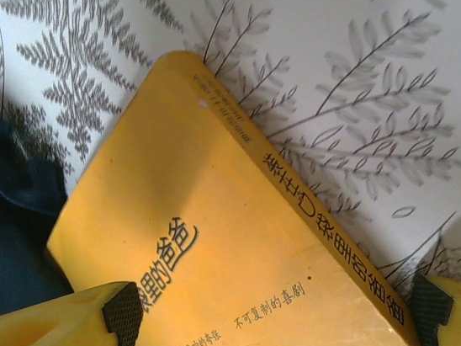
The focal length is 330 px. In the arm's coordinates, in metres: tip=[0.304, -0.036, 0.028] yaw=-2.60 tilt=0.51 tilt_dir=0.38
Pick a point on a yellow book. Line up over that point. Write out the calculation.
Yellow book: at (219, 279)
Spot straight below the gripper: (277, 293)
Gap right in the image: about -0.020 m
Gap up in the image: about -0.003 m
Image right, in the arm's axes = (cos(yaw), sin(yaw)) = (cos(-2.60), sin(-2.60)) = (-0.857, -0.516)
Image up, in the arm's axes = (-sin(yaw), cos(yaw)) = (0.516, -0.857)
Move = gap right * image right + gap up * image up = -0.020 * (-0.857, -0.516) + (-0.003) * (0.516, -0.857) = (0.016, 0.013) m
Goal = tip + move = (0.304, -0.036) + (0.016, 0.013) = (0.320, -0.023) m
Length of the move = sqrt(0.016^2 + 0.013^2) = 0.021 m
Lined up to begin with (within 0.02 m)? 0.021 >= 0.02, so no
